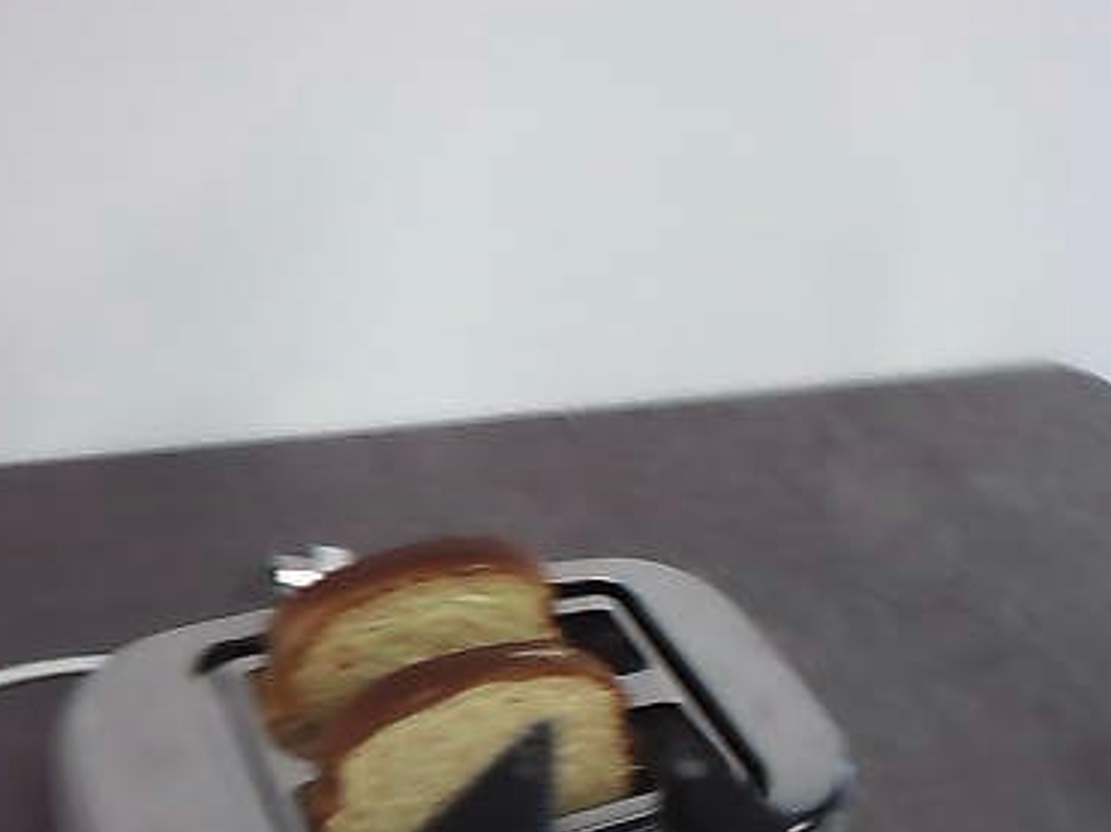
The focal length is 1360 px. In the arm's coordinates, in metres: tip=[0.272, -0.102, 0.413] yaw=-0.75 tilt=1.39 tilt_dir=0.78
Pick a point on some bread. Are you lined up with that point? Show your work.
Bread: pixel (427, 725)
Where the gripper would land if lowered straight down: below the image
Offset right in the image ≈ -0.019 m
Offset up in the image ≈ 0.183 m
Image right, in the arm's axes = (cos(yaw), sin(yaw)) = (cos(-0.75), sin(-0.75)) = (0.732, -0.682)
Image up, in the arm's axes = (-sin(yaw), cos(yaw)) = (0.682, 0.732)
Move = offset right * image right + offset up * image up = -0.019 * (0.732, -0.682) + 0.183 * (0.682, 0.732) = (0.111, 0.147) m
Target = tip + move = (0.272, -0.102) + (0.111, 0.147) = (0.383, 0.045) m
Distance to move = sqrt(0.111^2 + 0.147^2) = 0.184 m
Lined up (within 0.02 m)? 0.184 >= 0.02, so no
